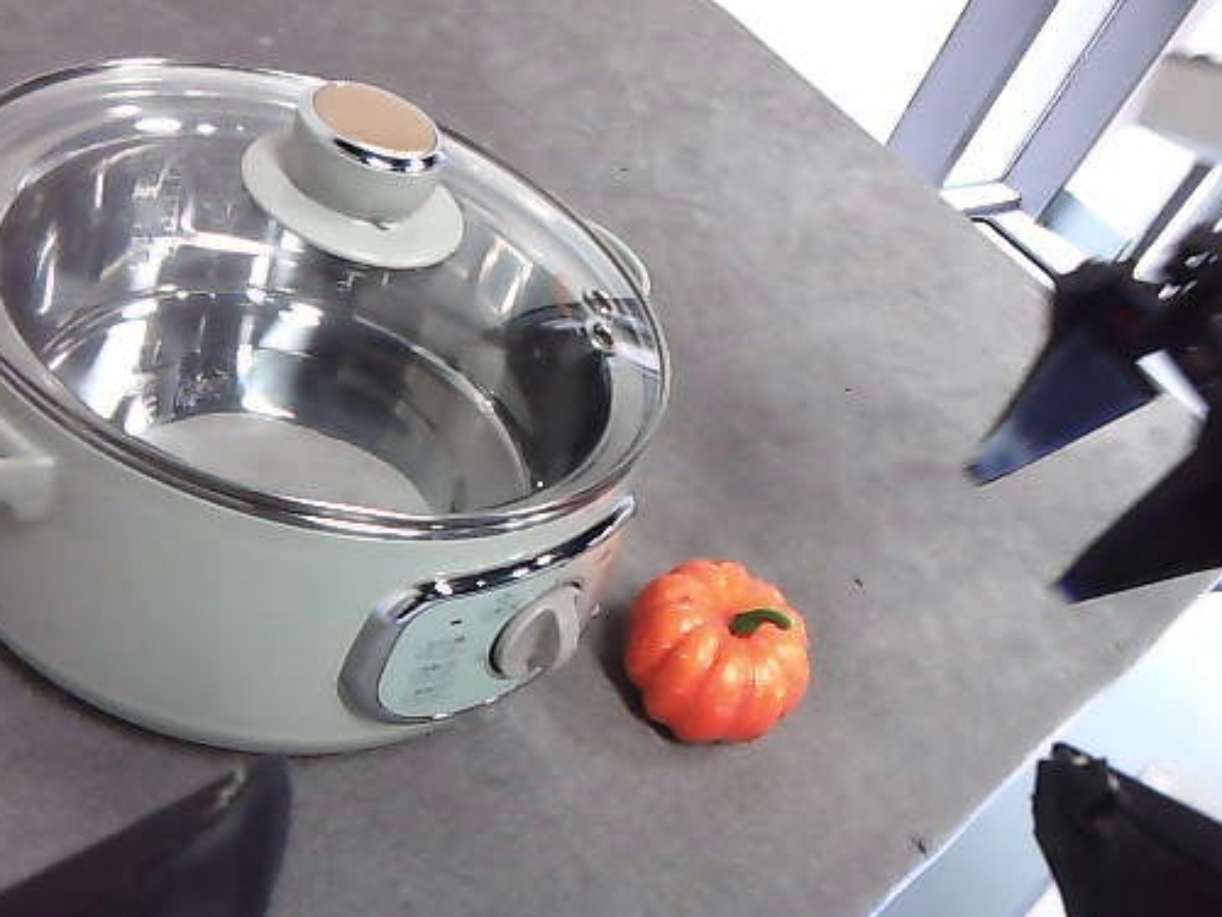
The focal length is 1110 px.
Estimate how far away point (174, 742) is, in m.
0.403
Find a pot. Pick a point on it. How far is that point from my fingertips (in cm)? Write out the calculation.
Where the fingertips would meet: at (667, 785), depth ≈ 13.3 cm
Pot: at (235, 561), depth ≈ 31.4 cm
Forward = object depth - fingertip depth = 31.4 - 13.3 = 18.1 cm
Right of the fingertips ≈ -12.2 cm
Down from the fingertips ≈ -2.7 cm
Total distance = √(forward² + right² + down²) = √(18.1² + (-12.2)² + (-2.7)²) = 22.0 cm
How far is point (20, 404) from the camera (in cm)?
30.6
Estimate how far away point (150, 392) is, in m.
0.453
